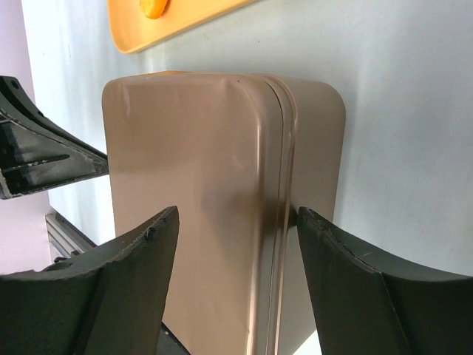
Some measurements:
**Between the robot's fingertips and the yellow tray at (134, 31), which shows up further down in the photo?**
the robot's fingertips

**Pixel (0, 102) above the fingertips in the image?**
yes

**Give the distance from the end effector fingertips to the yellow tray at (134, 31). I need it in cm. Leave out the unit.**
25.1

